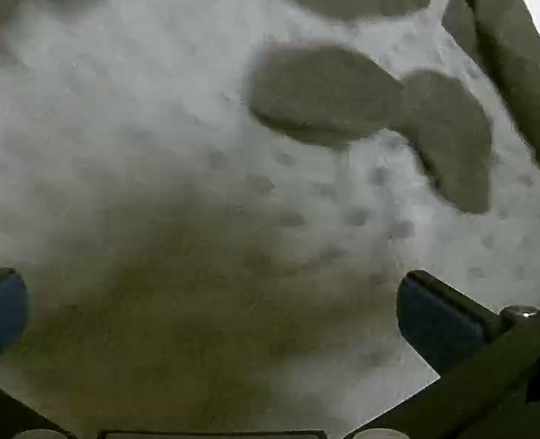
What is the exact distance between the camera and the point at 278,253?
0.215 metres

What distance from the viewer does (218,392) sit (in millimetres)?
181

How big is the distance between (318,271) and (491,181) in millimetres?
117

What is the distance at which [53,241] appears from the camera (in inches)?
7.26

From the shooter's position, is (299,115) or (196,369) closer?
(196,369)

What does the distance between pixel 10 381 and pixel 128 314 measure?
45 mm

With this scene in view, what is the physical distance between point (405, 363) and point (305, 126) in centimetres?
10.8

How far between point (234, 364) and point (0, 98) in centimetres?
13.0

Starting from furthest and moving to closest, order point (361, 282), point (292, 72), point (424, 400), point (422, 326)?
1. point (292, 72)
2. point (361, 282)
3. point (422, 326)
4. point (424, 400)

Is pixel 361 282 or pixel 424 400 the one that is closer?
pixel 424 400

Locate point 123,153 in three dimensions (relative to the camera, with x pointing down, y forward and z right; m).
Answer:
(-0.024, 0.210, -0.054)

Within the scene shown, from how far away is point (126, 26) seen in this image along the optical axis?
239mm

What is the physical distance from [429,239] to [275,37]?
119 millimetres

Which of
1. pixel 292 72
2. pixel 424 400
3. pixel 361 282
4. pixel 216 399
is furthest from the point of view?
pixel 292 72

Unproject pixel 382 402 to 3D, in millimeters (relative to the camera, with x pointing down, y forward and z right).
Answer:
(67, 201, 41)

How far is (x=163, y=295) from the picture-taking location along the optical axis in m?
0.190

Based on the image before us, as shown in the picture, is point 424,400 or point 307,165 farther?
point 307,165

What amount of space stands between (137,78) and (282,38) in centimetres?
8.0

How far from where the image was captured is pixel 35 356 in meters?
0.166

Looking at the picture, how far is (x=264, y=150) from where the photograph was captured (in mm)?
234

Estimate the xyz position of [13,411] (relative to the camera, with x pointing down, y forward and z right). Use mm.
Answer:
(27, 69, -33)

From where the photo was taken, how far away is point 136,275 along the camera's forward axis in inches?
7.50

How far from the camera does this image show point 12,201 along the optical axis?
0.606 feet
